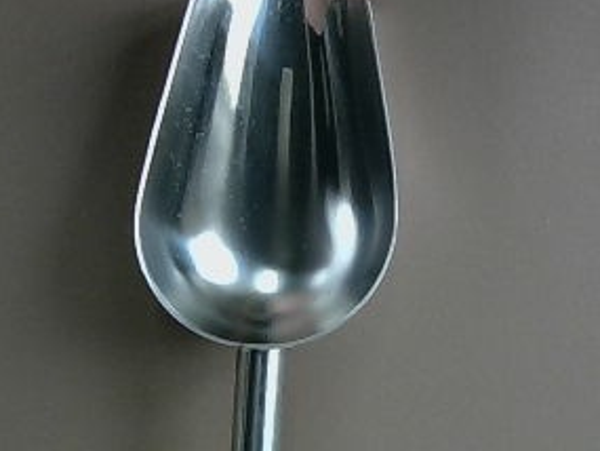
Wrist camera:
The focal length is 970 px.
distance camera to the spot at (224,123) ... 0.381m
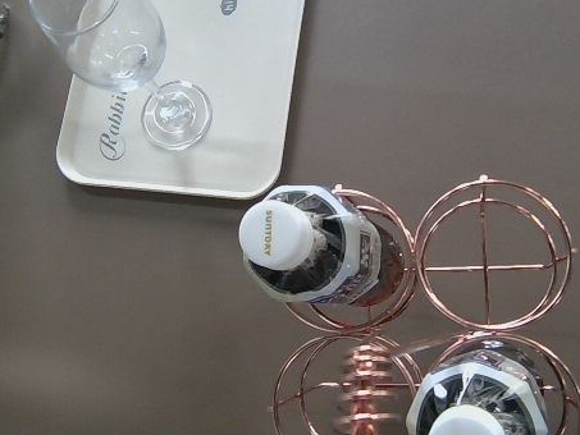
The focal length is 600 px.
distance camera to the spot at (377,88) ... 0.563m
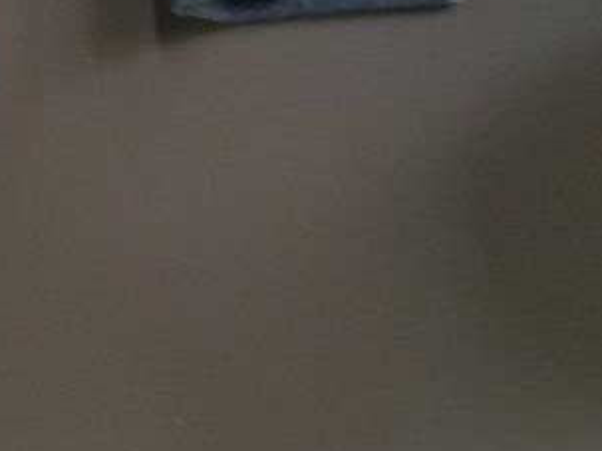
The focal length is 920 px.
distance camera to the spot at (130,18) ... 0.342m
